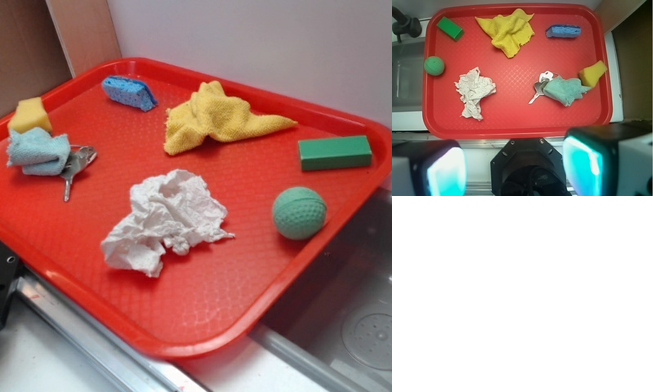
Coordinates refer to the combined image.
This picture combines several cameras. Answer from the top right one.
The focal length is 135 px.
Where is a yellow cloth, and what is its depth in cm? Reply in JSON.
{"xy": [508, 30], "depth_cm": 27.6}
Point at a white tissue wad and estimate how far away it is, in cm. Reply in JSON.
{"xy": [473, 92], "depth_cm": 26.9}
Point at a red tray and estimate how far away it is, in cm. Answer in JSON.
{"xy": [514, 125], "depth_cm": 29.3}
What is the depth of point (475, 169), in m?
0.295
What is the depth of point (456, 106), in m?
0.296
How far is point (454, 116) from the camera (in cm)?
29.5
